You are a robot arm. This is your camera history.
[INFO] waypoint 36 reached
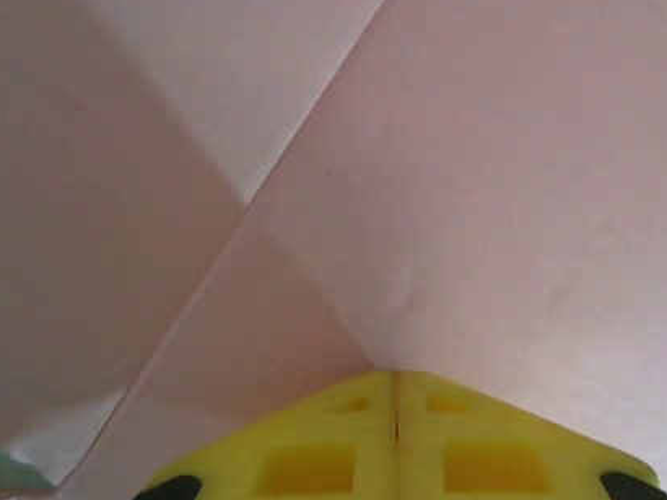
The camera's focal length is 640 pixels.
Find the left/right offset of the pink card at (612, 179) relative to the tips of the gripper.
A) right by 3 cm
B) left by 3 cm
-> A) right by 3 cm
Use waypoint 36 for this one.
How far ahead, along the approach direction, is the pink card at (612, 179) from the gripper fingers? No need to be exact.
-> 2 cm.
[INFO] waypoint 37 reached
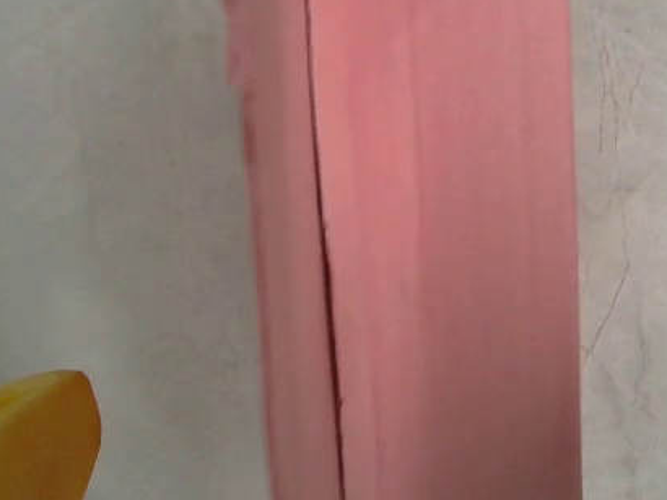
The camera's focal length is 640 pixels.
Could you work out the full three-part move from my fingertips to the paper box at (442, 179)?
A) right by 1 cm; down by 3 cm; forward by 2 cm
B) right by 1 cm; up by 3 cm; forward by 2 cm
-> B) right by 1 cm; up by 3 cm; forward by 2 cm
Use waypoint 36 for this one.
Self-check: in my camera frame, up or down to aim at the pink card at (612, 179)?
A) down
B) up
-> B) up
